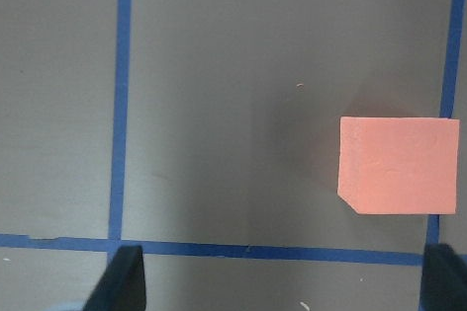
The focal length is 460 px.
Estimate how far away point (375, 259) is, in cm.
35.6
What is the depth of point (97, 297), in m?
0.116
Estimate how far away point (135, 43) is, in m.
0.336
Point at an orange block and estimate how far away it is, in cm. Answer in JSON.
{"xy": [397, 162], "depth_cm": 28.7}
